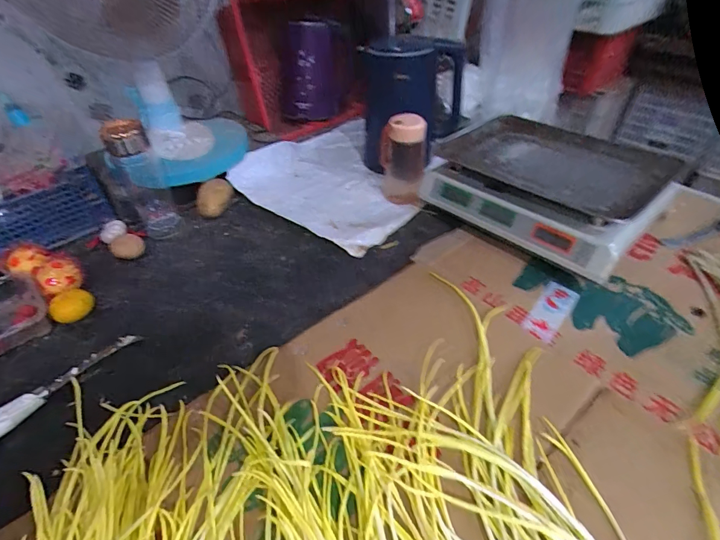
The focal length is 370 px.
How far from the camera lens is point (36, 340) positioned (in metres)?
0.520

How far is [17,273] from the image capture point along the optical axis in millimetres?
569

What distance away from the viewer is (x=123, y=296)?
1.900ft

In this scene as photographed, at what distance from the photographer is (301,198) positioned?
75.9cm

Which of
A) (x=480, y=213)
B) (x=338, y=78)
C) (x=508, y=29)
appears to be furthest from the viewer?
(x=508, y=29)

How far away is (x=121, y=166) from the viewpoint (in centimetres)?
69.0

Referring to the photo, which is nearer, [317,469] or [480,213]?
[317,469]

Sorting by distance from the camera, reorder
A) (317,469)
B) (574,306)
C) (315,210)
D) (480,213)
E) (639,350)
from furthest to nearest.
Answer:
(315,210)
(480,213)
(574,306)
(639,350)
(317,469)

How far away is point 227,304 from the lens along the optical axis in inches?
22.36

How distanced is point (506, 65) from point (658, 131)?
3.812 ft

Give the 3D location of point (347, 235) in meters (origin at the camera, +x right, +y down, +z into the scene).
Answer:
(-0.022, -0.061, 0.645)

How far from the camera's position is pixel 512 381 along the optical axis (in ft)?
1.365

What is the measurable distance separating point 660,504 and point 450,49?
67.1 centimetres

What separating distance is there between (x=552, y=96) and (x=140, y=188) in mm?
1160

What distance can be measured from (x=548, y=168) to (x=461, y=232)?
0.161 metres

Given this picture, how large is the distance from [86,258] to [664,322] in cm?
88.8

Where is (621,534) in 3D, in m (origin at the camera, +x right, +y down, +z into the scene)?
(0.228, 0.231, 0.321)

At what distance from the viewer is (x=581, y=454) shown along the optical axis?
0.365 meters

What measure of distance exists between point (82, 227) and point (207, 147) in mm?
276

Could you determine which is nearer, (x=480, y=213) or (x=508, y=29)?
(x=480, y=213)

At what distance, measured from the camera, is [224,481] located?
36.3cm

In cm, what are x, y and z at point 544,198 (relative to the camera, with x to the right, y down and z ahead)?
(26.2, -10.1, 52.1)

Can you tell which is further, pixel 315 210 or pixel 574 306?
pixel 315 210
